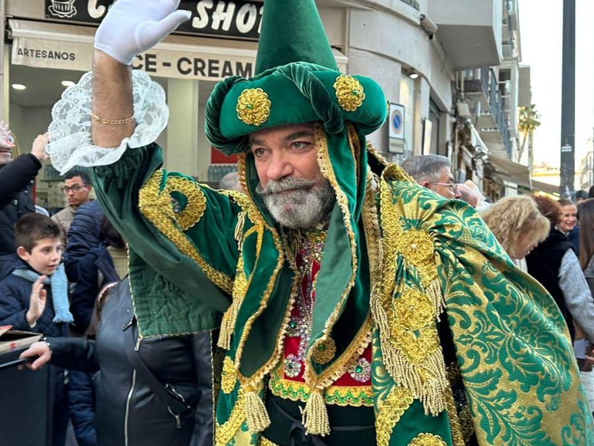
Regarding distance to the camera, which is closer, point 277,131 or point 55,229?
point 277,131

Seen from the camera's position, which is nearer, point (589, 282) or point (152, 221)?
point (152, 221)

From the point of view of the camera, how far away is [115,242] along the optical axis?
13.2 ft

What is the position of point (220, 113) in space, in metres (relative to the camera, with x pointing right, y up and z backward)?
(-0.19, 0.27, -1.99)

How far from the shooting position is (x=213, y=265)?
6.53 feet

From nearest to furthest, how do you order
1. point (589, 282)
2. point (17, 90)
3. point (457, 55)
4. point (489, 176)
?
point (589, 282) < point (17, 90) < point (457, 55) < point (489, 176)

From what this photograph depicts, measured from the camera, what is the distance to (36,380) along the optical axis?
258 centimetres

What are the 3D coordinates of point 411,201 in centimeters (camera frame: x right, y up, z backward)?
(27, 5, -194)

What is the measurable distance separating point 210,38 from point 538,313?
27.6 feet

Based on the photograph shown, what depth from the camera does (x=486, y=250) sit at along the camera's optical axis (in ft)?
6.02

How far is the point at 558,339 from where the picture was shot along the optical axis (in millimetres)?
1855

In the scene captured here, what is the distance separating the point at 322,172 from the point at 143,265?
0.50 meters

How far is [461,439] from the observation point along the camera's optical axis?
188 cm

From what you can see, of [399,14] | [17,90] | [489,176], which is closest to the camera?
[17,90]

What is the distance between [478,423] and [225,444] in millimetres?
626

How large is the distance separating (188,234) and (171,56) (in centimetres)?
783

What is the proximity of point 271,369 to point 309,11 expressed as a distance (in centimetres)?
88

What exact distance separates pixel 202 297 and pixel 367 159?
0.54 metres

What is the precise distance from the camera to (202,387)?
2864 mm

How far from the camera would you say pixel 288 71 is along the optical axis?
1877 millimetres

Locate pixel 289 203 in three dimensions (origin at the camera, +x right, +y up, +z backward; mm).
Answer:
(-20, 45, -1921)

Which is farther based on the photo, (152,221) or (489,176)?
(489,176)

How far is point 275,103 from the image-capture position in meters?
1.87
